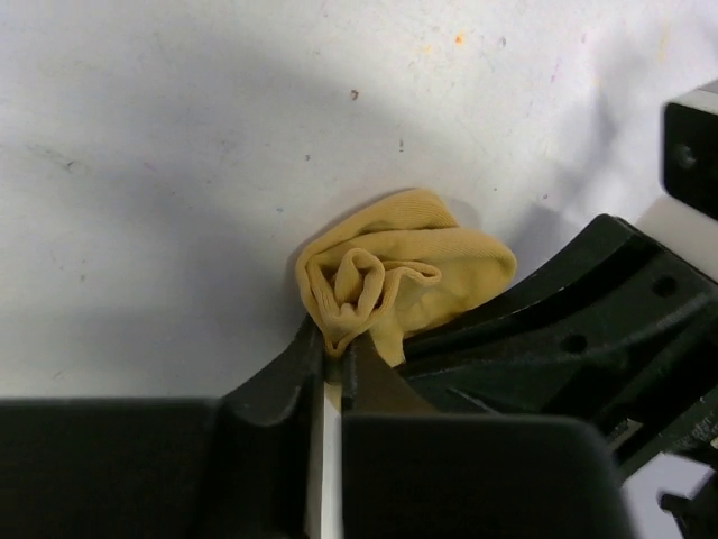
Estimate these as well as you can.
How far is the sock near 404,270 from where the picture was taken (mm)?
The camera is 145 millimeters from the sock near 404,270.

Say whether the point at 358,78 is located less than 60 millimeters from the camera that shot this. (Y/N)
N

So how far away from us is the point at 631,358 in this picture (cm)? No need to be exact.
The camera is 14 centimeters from the point at 631,358.

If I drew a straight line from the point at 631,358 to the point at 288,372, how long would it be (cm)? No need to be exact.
That's roughly 11 centimeters.

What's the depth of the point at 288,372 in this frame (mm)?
The depth is 93 millimeters.

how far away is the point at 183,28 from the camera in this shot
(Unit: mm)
About 97 millimeters from the camera.

